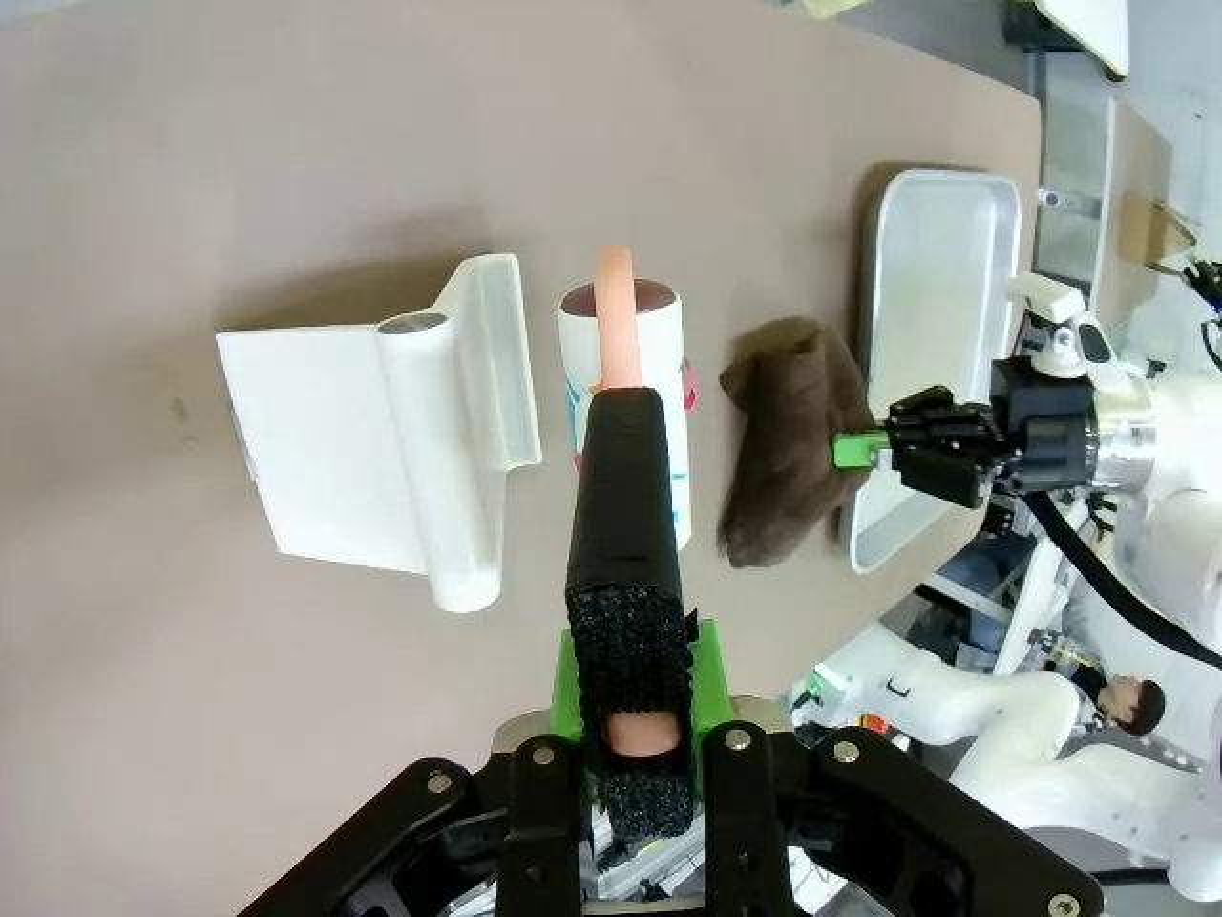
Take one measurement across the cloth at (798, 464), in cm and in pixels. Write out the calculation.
Physical size ≈ 15.9 cm
Edges: (798, 319), (798, 545)
Size in the image = 545 - 319 = 226 px
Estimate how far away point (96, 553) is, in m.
0.227
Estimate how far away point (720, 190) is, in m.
0.373
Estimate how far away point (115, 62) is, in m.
0.163
